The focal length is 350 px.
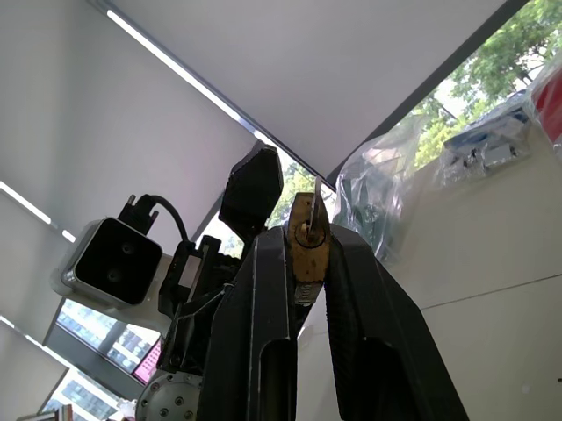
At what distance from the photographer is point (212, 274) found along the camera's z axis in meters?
0.201

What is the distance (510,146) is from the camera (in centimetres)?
44.0

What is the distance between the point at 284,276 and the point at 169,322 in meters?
0.159

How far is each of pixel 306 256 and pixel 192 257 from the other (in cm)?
12.9

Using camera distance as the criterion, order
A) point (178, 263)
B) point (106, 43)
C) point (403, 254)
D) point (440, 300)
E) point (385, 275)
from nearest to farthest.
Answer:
1. point (385, 275)
2. point (178, 263)
3. point (440, 300)
4. point (403, 254)
5. point (106, 43)

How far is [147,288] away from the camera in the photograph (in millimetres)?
204

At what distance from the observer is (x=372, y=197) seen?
61.0cm

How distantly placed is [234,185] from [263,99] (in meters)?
0.831

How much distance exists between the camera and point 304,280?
3.29 inches

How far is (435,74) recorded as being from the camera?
2.416 ft

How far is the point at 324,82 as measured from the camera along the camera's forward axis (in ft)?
2.805

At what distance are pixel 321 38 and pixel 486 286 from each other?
2.129 feet

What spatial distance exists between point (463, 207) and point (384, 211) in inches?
5.64

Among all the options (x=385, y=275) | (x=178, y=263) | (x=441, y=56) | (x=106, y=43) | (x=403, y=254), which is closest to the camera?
(x=385, y=275)

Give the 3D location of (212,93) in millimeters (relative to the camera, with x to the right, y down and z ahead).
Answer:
(-180, -337, 984)

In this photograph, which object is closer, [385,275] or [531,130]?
[385,275]

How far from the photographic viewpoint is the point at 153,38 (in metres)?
0.957

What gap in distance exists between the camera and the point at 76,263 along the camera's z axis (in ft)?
0.604

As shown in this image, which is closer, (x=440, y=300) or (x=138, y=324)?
(x=138, y=324)

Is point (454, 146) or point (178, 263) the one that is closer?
point (178, 263)

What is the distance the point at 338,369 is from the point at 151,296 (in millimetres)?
161

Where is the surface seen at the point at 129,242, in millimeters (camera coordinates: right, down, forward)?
(-87, 18, 207)

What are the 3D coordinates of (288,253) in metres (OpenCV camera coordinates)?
(0.003, 0.010, 0.083)
